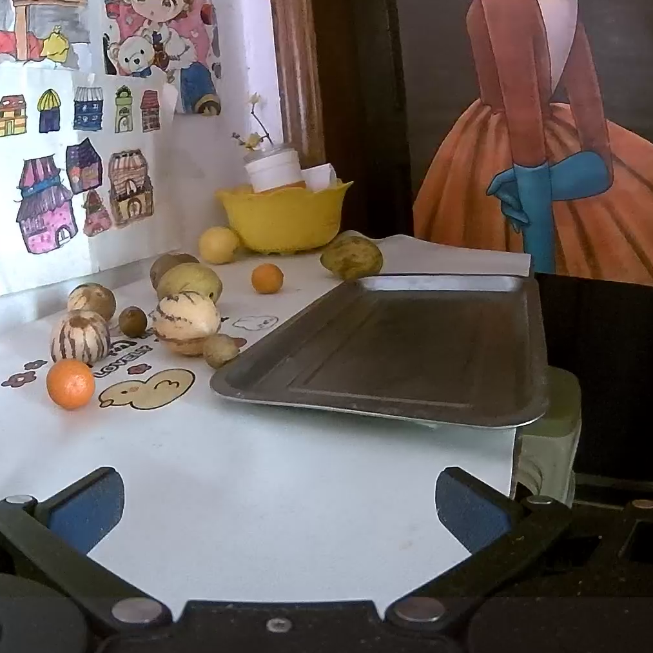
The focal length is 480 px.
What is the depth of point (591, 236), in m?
0.775
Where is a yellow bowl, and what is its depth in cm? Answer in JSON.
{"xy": [282, 220], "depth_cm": 66.8}
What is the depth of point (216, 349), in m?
0.339
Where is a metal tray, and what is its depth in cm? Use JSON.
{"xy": [429, 349], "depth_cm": 35.5}
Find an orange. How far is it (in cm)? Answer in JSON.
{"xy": [71, 380], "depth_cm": 29.6}
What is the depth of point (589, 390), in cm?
88.9
